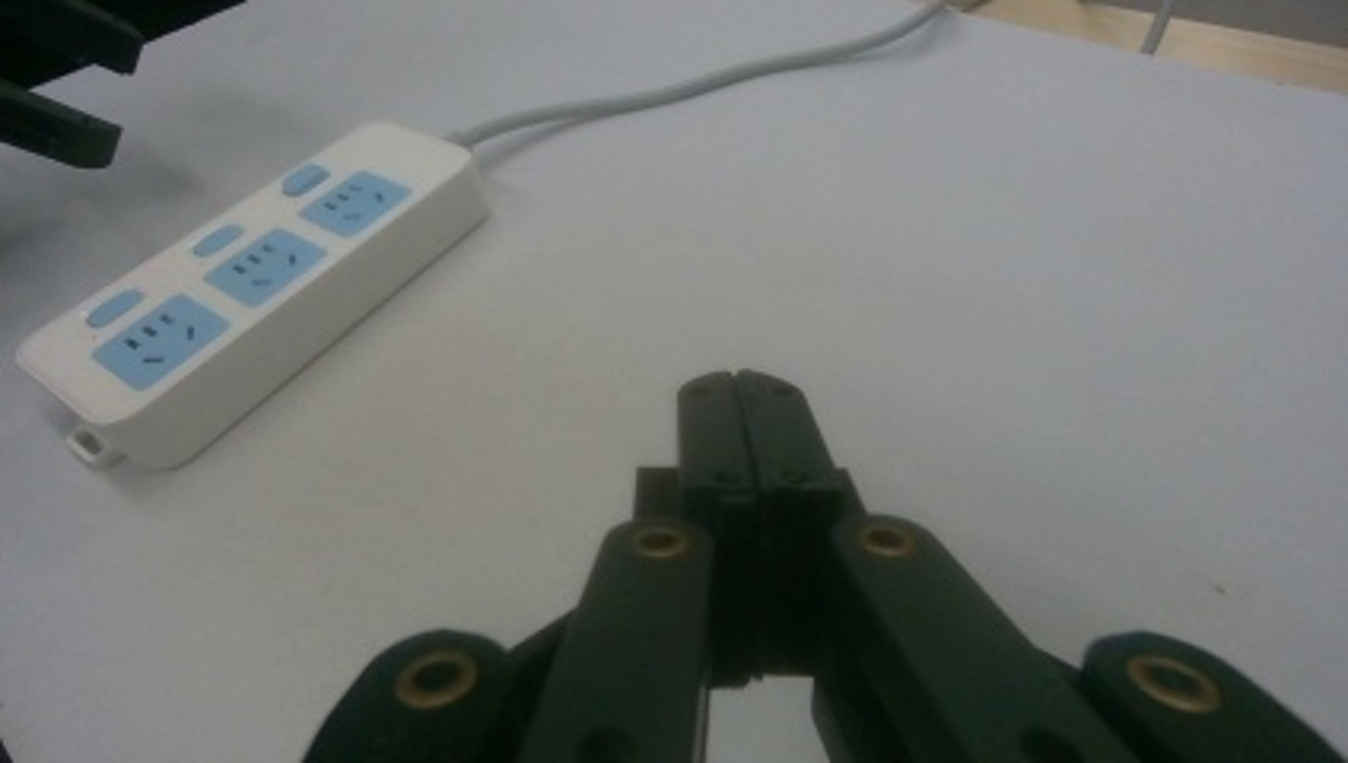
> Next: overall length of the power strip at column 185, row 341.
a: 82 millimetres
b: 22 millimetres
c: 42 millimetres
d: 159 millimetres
d
